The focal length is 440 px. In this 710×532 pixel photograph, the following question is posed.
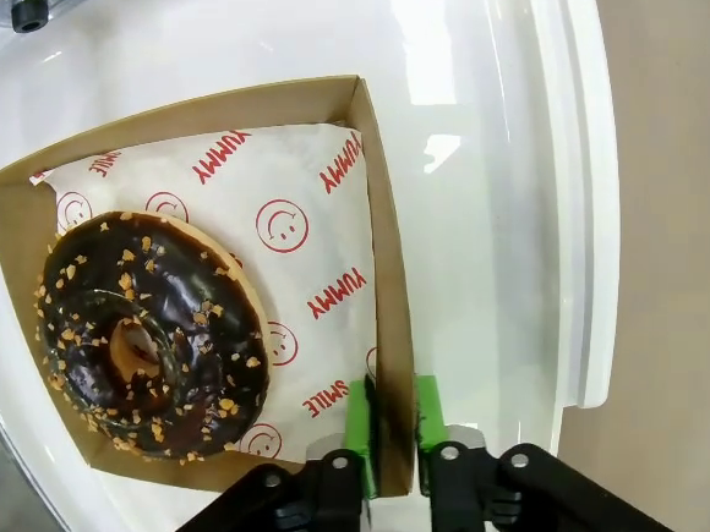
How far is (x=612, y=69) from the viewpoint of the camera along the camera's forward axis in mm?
120

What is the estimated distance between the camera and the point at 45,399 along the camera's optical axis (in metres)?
0.187

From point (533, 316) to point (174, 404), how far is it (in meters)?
0.120

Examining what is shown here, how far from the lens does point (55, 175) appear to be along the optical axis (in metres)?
0.142

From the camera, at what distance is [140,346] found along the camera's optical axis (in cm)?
14.5

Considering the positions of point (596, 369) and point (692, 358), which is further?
point (692, 358)

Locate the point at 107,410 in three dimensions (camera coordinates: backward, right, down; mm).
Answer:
(-133, -87, 50)

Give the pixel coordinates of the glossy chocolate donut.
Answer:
(148, 334)

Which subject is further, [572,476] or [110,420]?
[110,420]

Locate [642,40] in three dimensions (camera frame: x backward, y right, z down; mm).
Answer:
(-115, 98, -78)

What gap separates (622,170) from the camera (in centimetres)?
13.0

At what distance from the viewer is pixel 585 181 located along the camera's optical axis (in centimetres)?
10.9

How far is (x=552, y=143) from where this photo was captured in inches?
4.32

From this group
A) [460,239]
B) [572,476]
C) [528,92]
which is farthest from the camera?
[460,239]

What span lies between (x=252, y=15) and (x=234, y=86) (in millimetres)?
23

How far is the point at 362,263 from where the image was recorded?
14.3 cm

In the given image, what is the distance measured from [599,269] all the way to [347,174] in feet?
0.265

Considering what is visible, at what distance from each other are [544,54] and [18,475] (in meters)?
0.333
